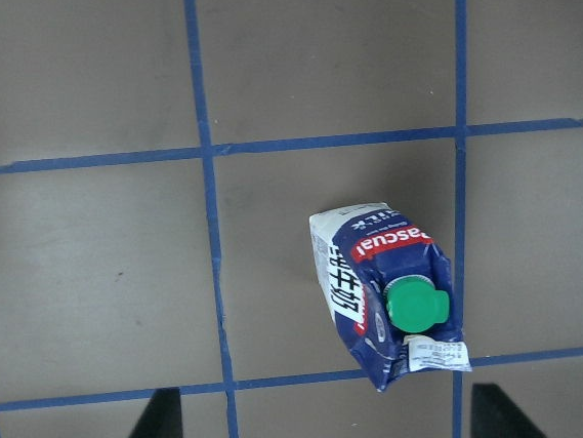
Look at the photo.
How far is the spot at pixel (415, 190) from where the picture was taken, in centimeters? roughly 45.7 cm
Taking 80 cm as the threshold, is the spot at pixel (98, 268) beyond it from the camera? nope
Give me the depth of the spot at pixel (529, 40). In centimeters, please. roughly 43.5 cm
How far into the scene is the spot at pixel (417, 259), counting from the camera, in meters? roughly 0.285 m
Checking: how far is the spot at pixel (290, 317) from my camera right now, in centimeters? roughly 47.7 cm
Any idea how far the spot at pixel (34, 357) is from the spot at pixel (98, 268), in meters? roughly 0.117 m
